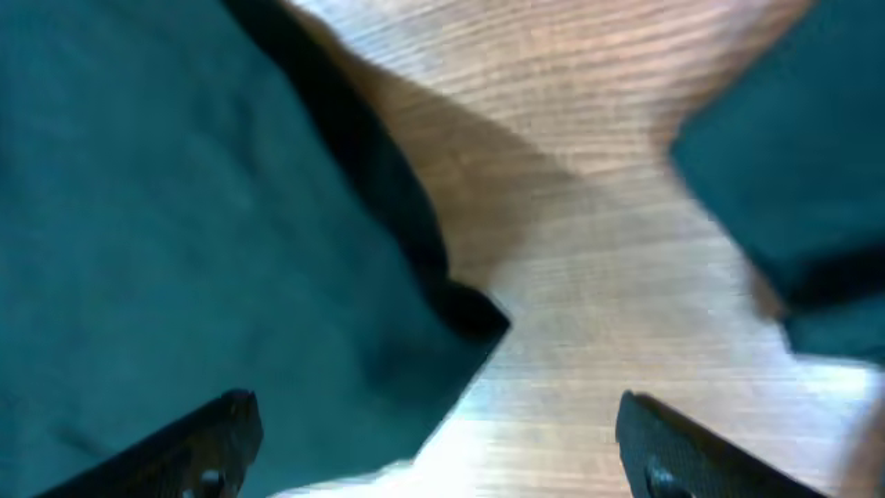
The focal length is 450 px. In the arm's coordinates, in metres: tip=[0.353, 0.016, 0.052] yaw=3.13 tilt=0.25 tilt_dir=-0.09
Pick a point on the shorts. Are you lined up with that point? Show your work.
Shorts: pixel (165, 208)
Going straight down, the gripper lands at: (486, 275)
Gap right in the picture ≈ -0.129 m
Gap up in the picture ≈ 0.013 m
Picture right, in the arm's axes = (cos(yaw), sin(yaw)) = (cos(3.13), sin(3.13)) = (-1.000, 0.012)
Picture up, in the arm's axes = (-sin(yaw), cos(yaw)) = (-0.012, -1.000)
Move = gap right · picture right + gap up · picture up = -0.129 · (-1.000, 0.012) + 0.013 · (-0.012, -1.000) = (0.129, -0.015) m
Target = tip + move = (0.353, 0.016) + (0.129, -0.015) = (0.482, 0.001) m
Length of the move = √(0.129² + (-0.015)²) = 0.130 m
Lined up (within 0.02 m)? 0.130 ≥ 0.02, so no
